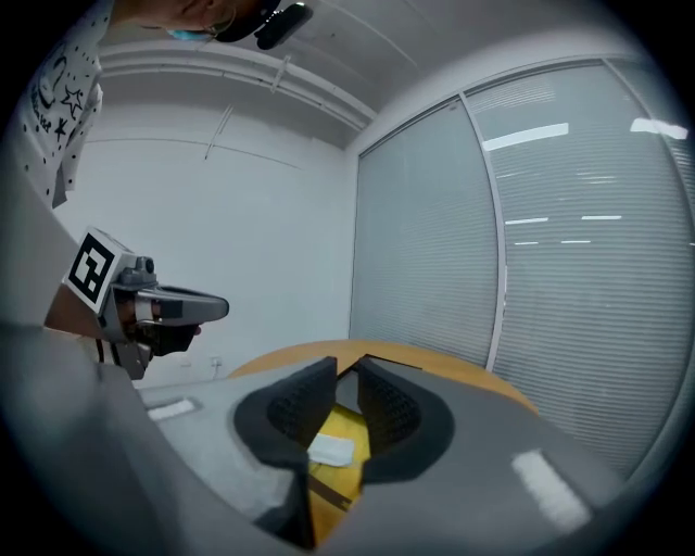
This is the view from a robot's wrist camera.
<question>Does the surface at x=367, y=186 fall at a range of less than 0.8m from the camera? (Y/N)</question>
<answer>N</answer>
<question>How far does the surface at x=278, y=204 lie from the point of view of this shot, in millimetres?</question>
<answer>1317mm</answer>
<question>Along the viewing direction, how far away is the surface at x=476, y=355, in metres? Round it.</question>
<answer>0.65m</answer>
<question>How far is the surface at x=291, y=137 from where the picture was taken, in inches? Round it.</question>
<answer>54in</answer>
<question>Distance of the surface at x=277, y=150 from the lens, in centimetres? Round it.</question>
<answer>130cm</answer>
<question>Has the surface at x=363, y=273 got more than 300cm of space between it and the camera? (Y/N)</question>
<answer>N</answer>
